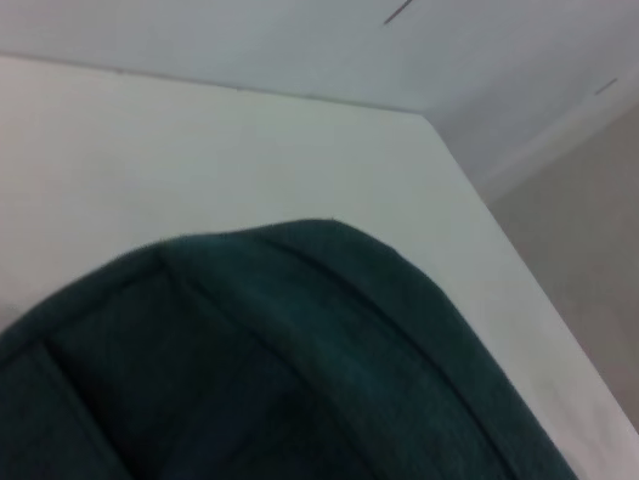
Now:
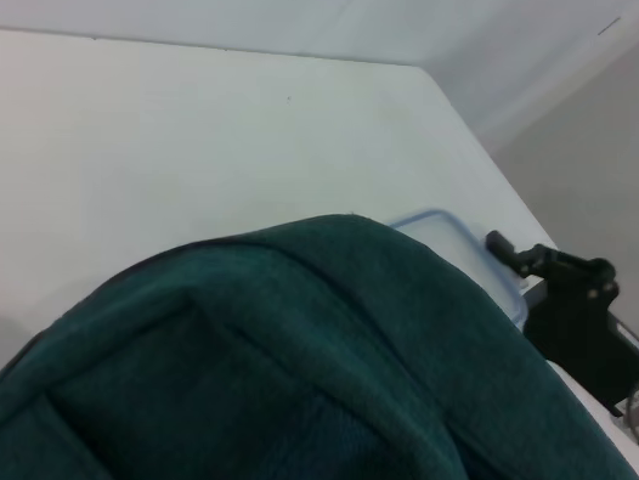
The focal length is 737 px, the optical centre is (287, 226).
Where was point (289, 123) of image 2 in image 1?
[294, 159]
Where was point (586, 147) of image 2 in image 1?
[582, 203]
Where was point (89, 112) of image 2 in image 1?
[110, 137]
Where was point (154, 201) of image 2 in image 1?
[165, 222]
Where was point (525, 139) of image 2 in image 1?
[523, 191]
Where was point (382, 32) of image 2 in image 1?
[386, 80]
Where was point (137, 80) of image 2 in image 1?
[156, 111]
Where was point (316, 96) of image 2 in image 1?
[321, 136]
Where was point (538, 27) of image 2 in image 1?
[537, 85]
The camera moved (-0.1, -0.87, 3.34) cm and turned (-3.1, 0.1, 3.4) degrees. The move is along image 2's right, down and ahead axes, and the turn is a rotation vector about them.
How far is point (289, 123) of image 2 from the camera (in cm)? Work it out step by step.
Match in image 1: (294, 159)
Lens distortion: small
Corrected for the turn = (294, 159) rotated by (3.1, -0.1, -3.4) degrees = (288, 118)
Parallax in y = 118 - 123 = -5 px, too small to triangulate
Estimated depth ≈ 59.1 cm
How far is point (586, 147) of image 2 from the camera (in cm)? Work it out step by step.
Match in image 1: (582, 203)
Lens distortion: small
Corrected for the turn = (582, 203) rotated by (3.1, -0.1, -3.4) degrees = (579, 146)
Parallax in x = 579 - 586 = -7 px, too small to triangulate
Estimated depth ≈ 159.4 cm
